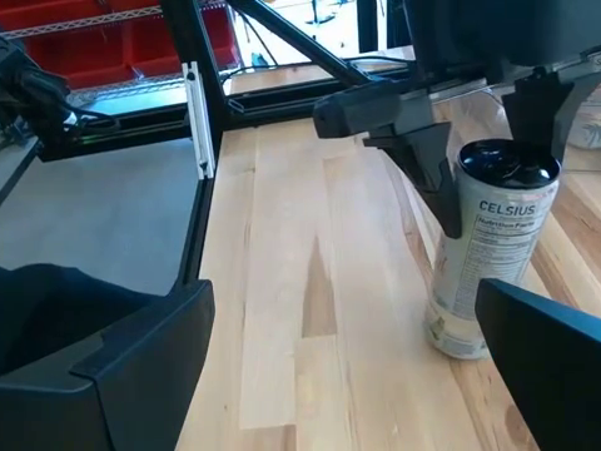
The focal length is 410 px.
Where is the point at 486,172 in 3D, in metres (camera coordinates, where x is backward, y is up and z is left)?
(-0.222, 0.029, -0.103)

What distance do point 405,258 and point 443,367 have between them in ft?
0.365

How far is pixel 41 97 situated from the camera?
563 millimetres

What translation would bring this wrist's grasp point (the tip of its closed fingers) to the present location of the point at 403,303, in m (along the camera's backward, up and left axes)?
(-0.244, -0.050, -0.077)

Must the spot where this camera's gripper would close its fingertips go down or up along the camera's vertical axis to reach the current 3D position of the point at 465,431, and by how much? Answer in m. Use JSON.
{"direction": "down", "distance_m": 0.123}

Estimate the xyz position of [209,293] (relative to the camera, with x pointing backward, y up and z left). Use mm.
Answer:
(-105, -18, 23)

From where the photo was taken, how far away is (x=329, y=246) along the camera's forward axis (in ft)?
1.356

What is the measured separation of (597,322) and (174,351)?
0.084 metres

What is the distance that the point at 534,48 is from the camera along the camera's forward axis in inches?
6.34

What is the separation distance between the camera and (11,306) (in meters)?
0.575

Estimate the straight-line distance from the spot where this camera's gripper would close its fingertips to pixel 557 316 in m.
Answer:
0.048

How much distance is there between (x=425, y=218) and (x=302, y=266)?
0.448ft

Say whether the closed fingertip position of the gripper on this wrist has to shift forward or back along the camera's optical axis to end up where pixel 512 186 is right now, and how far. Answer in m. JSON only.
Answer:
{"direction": "forward", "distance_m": 0.102}

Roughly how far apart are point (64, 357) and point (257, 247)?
1.191ft

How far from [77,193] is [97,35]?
0.876 metres

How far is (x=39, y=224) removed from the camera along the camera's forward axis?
194.0 cm

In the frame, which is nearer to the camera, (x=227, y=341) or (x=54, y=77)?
(x=227, y=341)

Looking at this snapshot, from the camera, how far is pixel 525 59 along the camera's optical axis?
167 mm

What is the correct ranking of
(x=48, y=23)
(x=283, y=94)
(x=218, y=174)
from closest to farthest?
(x=218, y=174) < (x=283, y=94) < (x=48, y=23)

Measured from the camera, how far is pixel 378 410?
0.294 metres

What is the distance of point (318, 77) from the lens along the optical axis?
65.2 centimetres

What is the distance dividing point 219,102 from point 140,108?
0.170 metres

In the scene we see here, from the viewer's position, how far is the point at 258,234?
1.449ft

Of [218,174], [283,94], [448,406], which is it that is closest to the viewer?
[448,406]

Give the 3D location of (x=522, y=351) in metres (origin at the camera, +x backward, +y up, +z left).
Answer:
(-0.085, -0.027, -0.048)

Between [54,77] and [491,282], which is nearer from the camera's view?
[491,282]

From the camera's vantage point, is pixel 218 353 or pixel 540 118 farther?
pixel 218 353
